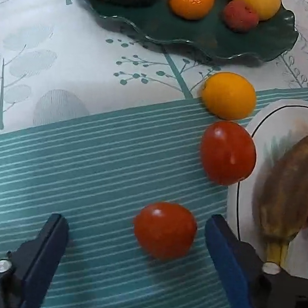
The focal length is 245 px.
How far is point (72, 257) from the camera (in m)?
0.117
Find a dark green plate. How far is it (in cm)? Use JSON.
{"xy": [174, 33], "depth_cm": 17.3}
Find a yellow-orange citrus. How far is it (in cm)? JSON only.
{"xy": [229, 96], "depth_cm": 13.8}
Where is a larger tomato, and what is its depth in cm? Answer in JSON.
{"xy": [227, 151], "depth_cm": 12.1}
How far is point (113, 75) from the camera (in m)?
0.164
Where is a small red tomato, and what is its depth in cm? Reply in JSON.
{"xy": [164, 230], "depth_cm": 10.5}
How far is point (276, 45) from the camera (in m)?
0.176
